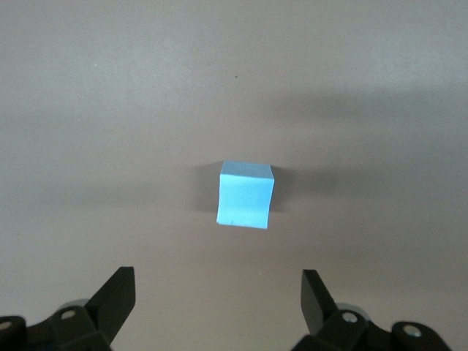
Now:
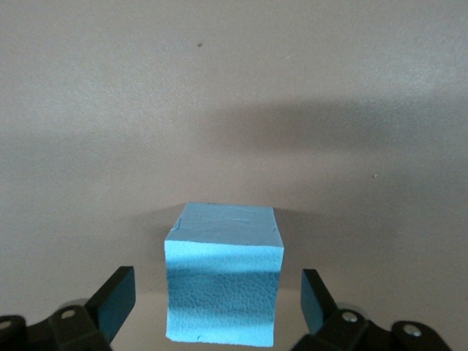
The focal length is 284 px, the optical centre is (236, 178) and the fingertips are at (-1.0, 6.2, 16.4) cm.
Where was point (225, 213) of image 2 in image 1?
[245, 166]
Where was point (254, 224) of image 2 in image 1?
[260, 170]
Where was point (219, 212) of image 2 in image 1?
[242, 165]
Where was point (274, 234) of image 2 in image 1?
[270, 174]
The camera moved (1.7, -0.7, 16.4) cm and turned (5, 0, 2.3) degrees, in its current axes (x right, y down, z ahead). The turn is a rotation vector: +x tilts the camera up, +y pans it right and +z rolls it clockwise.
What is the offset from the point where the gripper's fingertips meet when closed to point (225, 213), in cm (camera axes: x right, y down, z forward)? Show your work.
In image 1: (245, 166)
Lens distortion: small
Without the rotation = (245, 166) rotated by (-5, 0, -2.3) degrees = (245, 190)
Parallax in y = 190 - 213 = -23 px
Pixels from centre = 190 - 178 = 12 px
Depth = (focal length × move down - pixels from centre × move ahead) / parallax = (284 × (-0.7) - 12 × 16.4) / (-23) = (-198.8 - 196.8) / (-23) = -395.6 / (-23) = 17.2 cm
Right of the camera = (x - centre x) × depth / focal length = (225 - 236) × 17.2 / 284 = -0.7 cm
Down from the camera = (y - centre y) × depth / focal length = (213 - 178) × 17.2 / 284 = 2.1 cm
From the fingertips = (right, down, depth) - fingertips = (-0.7, 2.1, 17.2) - (-1.0, 6.2, 16.4) = (0.3, -4.1, 0.8) cm
Is that point where the fingertips would close? no
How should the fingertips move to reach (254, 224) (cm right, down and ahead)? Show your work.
In image 1: (260, 170)
Lens distortion: small
Without the rotation = (260, 170) rotated by (-5, 0, -2.3) degrees = (260, 194)
Parallax in y = 194 - 224 = -30 px
Pixels from centre = 194 - 178 = 16 px
Depth = (focal length × move down - pixels from centre × move ahead) / parallax = (284 × (-0.7) - 16 × 16.4) / (-30) = (-198.8 - 262.4) / (-30) = -461.2 / (-30) = 15.4 cm
Right of the camera = (x - centre x) × depth / focal length = (254 - 236) × 15.4 / 284 = 1.0 cm
Down from the camera = (y - centre y) × depth / focal length = (224 - 178) × 15.4 / 284 = 2.5 cm
From the fingertips = (right, down, depth) - fingertips = (1.0, 2.5, 15.4) - (-1.0, 6.2, 16.4) = (2.0, -3.7, -1.0) cm
Is that point where the fingertips would close? no
